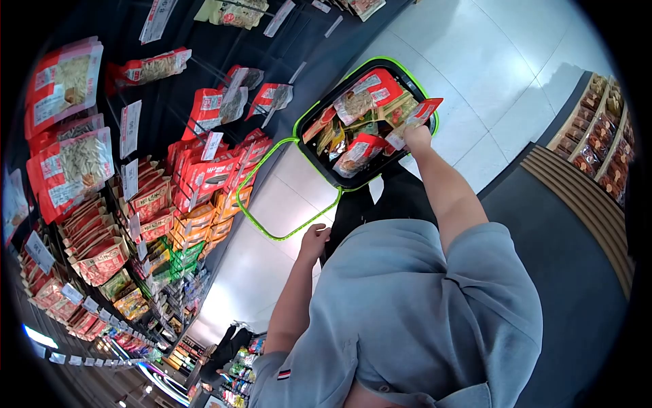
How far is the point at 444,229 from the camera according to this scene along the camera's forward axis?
313mm

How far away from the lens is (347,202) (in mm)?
946

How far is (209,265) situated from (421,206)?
7.375 feet

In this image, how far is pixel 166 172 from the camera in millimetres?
687

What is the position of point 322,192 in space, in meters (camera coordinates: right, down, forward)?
(-0.001, -0.095, 1.335)

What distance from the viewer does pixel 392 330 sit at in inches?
7.57

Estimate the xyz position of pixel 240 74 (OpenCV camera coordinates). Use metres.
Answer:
(-0.192, -0.310, 0.390)

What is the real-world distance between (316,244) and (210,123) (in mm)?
560

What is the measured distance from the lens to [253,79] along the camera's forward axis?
904mm

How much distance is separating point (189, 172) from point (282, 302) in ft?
1.898

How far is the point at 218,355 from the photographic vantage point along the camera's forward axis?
2.180 meters

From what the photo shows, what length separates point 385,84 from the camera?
604mm

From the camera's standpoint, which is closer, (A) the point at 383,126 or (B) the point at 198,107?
(B) the point at 198,107

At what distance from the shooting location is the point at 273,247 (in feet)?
6.082

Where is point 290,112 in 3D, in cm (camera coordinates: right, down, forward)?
(-17.1, -51.1, 104.0)

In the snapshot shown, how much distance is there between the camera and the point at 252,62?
0.795 m

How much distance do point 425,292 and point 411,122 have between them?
52.4cm

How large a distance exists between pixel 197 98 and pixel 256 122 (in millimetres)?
602

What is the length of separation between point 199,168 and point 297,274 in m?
0.543
